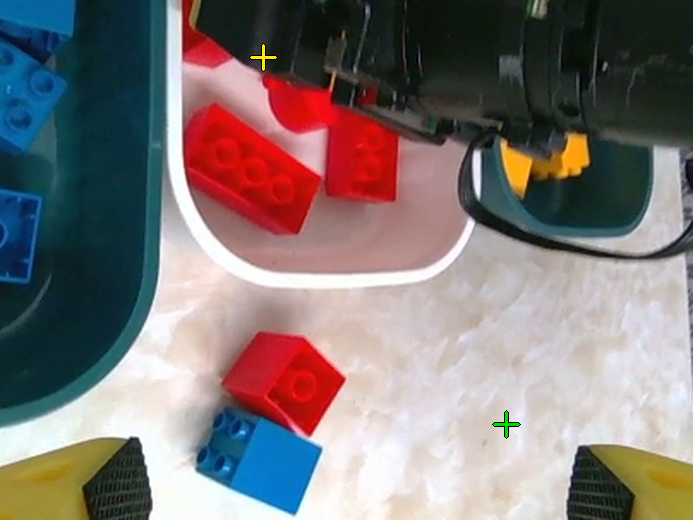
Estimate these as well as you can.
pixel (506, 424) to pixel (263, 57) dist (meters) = 0.32
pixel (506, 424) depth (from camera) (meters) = 0.44
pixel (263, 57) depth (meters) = 0.20
